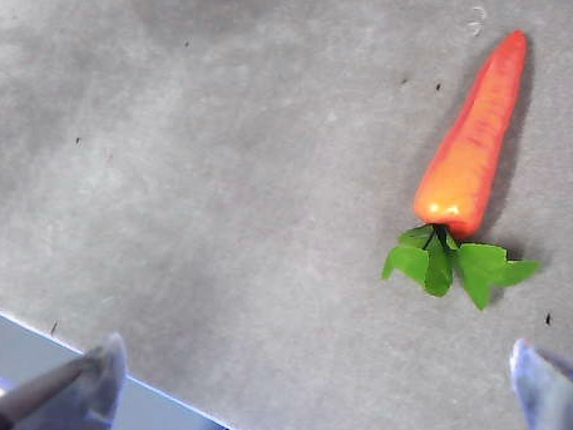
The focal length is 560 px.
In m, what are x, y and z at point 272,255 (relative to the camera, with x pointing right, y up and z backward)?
(-0.009, -0.027, -0.385)

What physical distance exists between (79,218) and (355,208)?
0.230 m

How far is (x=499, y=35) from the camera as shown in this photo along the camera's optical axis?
1.214 ft

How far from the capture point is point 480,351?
12.25 inches

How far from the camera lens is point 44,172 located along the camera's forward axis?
497 mm

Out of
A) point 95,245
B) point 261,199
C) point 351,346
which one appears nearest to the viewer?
point 351,346

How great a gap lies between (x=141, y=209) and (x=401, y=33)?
23.2 centimetres

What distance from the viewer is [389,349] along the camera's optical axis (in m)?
0.332

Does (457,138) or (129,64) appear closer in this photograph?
(457,138)

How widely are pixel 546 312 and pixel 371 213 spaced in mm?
121

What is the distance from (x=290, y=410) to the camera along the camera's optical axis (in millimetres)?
344

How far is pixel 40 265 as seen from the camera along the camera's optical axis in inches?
18.28

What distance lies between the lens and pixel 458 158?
0.320m

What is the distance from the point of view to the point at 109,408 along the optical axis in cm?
11.9

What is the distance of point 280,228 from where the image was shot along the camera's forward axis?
389mm

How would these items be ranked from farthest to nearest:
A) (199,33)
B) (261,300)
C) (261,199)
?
(199,33)
(261,199)
(261,300)

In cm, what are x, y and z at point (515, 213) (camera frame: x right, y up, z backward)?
(13.6, 0.1, -32.8)

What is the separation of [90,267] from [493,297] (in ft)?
0.973

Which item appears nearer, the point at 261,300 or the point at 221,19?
the point at 261,300

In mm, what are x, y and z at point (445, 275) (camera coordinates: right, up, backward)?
(88, -33, -305)

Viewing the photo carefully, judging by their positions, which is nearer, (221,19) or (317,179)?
(317,179)

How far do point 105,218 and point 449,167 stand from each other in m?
0.271

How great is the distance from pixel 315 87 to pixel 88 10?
0.256 m
